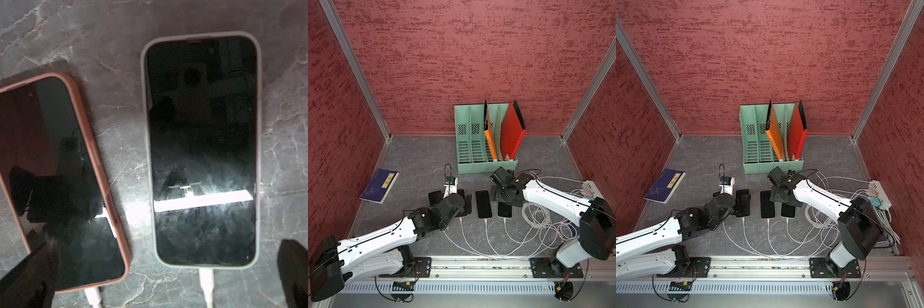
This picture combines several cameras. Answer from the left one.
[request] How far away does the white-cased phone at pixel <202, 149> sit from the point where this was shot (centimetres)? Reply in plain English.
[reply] The white-cased phone at pixel <202, 149> is at a depth of 15.4 centimetres.
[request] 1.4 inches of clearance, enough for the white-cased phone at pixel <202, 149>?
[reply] No
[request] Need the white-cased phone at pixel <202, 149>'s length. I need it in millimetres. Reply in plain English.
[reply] The longest side of the white-cased phone at pixel <202, 149> is approximately 149 millimetres.
